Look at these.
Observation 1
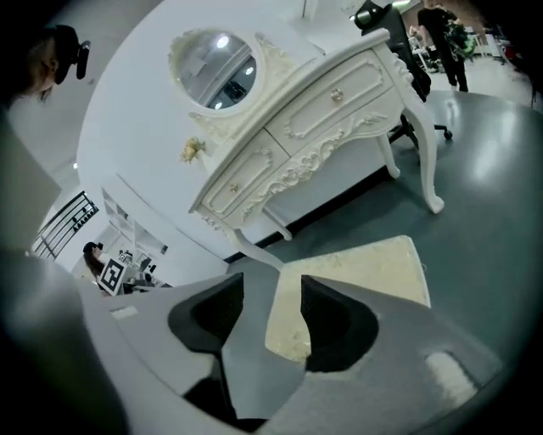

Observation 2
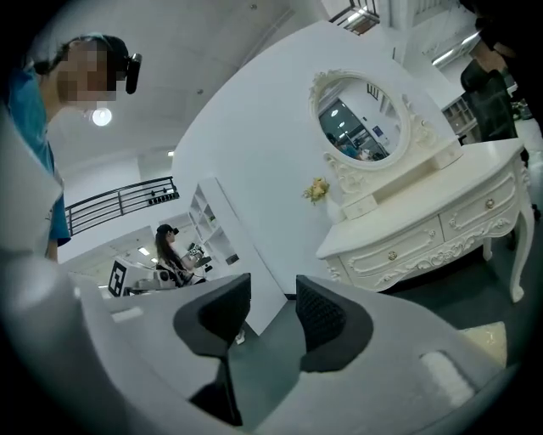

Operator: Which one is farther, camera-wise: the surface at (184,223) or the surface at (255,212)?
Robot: surface at (184,223)
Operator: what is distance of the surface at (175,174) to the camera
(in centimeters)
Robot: 257.6
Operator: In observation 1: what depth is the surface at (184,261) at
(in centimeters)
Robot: 128.0
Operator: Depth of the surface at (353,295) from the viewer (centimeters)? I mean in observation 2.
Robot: 6.8
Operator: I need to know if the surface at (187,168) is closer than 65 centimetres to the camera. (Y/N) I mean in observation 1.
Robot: N
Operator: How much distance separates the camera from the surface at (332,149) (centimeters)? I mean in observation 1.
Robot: 34.4
